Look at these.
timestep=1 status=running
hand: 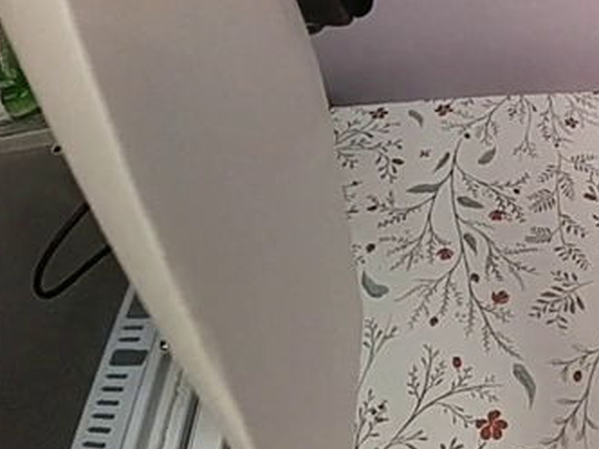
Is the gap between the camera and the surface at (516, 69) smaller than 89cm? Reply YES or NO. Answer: YES
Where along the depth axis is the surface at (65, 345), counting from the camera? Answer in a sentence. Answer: I'd estimate 45.2cm.
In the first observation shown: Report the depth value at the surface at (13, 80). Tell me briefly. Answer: Roughly 70.9cm from the viewpoint.
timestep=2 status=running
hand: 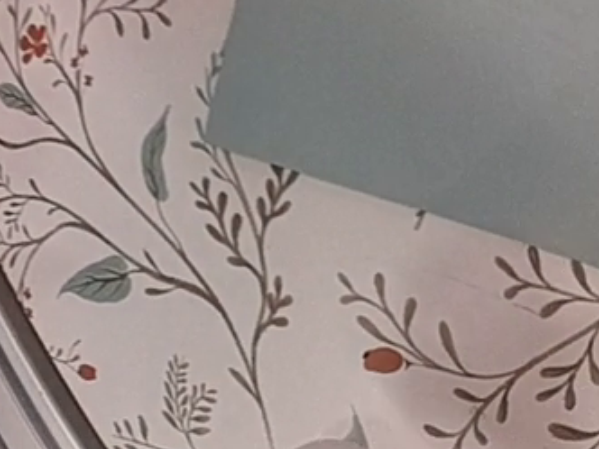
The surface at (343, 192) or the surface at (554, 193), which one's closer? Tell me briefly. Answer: Should be the surface at (554, 193).
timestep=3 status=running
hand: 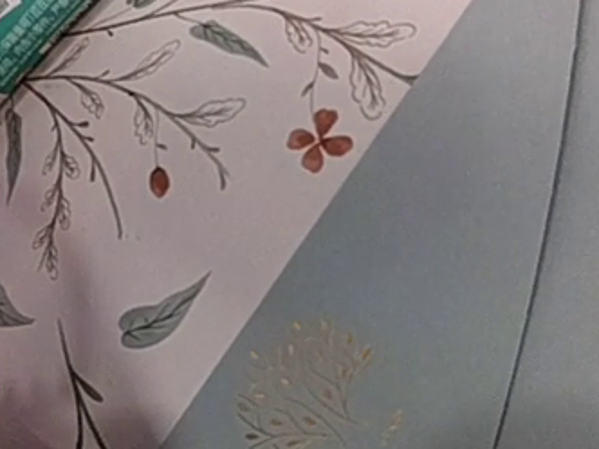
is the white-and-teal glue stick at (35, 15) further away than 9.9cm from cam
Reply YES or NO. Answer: YES
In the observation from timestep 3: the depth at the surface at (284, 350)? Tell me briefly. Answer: Estimated at 12.0cm.
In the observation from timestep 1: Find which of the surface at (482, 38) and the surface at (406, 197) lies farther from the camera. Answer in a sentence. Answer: The surface at (482, 38) is deeper.
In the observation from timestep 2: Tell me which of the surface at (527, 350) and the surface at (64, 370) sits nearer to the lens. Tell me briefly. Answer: Closer: the surface at (527, 350)
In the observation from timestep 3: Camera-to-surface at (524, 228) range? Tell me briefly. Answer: 10.7cm.
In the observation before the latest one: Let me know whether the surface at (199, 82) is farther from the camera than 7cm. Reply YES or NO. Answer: YES
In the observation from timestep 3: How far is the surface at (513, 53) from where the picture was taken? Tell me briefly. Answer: 11.9cm from the camera.
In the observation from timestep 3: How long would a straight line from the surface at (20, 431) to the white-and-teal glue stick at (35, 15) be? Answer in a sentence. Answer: It comes to 11.9cm.
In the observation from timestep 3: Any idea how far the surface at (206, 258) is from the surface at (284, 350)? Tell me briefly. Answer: Roughly 2.9cm.
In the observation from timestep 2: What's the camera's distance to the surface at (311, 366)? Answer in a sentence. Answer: That's 16.4cm.
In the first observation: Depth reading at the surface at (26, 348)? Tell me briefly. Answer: Maybe 45.6cm.
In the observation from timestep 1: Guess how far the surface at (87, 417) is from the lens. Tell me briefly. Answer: Approximately 39.8cm.
